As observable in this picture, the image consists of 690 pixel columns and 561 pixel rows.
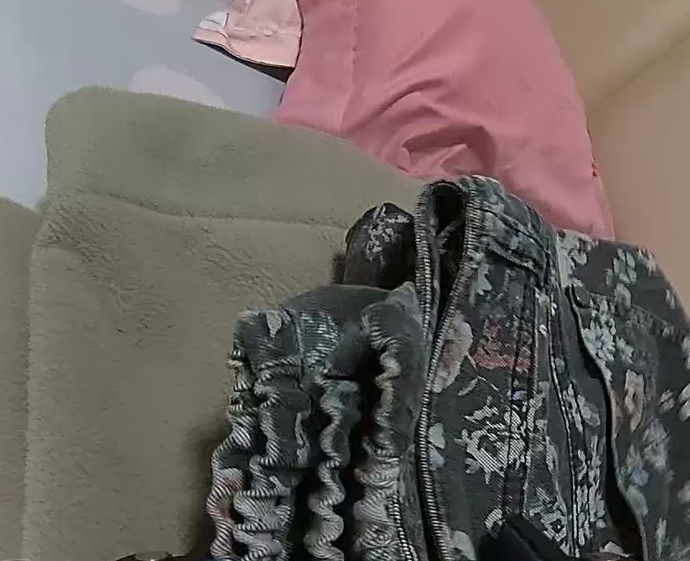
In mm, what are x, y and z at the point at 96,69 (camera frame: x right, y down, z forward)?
(-146, -130, 332)

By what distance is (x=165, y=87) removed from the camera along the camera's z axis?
0.36m

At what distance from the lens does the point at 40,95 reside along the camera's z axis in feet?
0.94

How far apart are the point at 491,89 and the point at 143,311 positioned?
0.38 metres

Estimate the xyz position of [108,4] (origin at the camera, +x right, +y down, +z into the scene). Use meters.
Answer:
(-0.168, -0.203, 0.388)

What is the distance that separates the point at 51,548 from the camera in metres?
0.13

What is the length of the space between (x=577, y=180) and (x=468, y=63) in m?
0.20

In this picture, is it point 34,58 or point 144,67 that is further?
point 144,67

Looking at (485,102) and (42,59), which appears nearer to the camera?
(42,59)

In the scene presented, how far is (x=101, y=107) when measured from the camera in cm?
20.3

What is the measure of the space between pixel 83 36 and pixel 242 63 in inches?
5.28

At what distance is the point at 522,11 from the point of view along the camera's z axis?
0.57m

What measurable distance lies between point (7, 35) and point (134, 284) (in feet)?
0.77

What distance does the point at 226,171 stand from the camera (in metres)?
0.21

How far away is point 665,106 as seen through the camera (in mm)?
706

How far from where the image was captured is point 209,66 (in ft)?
1.36
